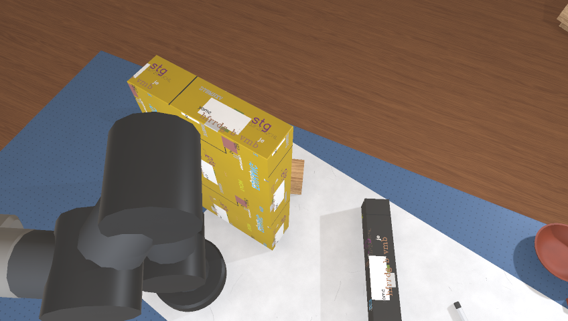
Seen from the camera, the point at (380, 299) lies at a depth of 60.8 centimetres.
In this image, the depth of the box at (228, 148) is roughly 45.2 centimetres.
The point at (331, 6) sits 198.5 centimetres from the camera.
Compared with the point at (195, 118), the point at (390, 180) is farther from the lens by 31.1 centimetres.
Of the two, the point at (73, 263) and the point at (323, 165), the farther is the point at (323, 165).
